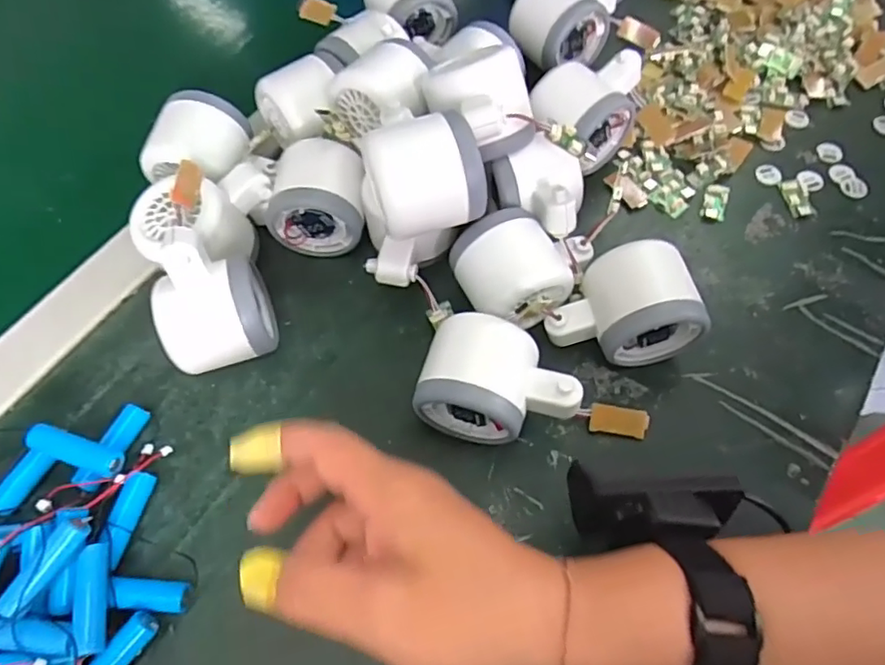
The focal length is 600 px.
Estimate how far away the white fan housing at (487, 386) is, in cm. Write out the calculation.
Edges: (413, 393), (584, 393)
Real span ≈ 9.3 cm
Apparent span = 584 − 413 = 171 px
Distance = focal length × real span / apparent span = 600 × 9.3 / 171 = 32.6 cm
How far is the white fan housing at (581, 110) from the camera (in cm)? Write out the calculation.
Edges: (585, 66), (585, 176)
Real span ≈ 7.5 cm
Apparent span = 176 − 66 = 110 px
Distance = focal length × real span / apparent span = 600 × 7.5 / 110 = 40.9 cm
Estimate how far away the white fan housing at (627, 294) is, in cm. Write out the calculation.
Edges: (550, 341), (689, 271)
Real span ≈ 9.0 cm
Apparent span = √((689 − 550)² + (341 − 271)²) = 156 px
Distance = focal length × real span / apparent span = 600 × 9.0 / 156 = 34.6 cm
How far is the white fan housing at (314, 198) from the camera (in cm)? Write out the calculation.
Edges: (314, 137), (314, 256)
Real span ≈ 7.7 cm
Apparent span = 256 − 137 = 119 px
Distance = focal length × real span / apparent span = 600 × 7.7 / 119 = 38.8 cm
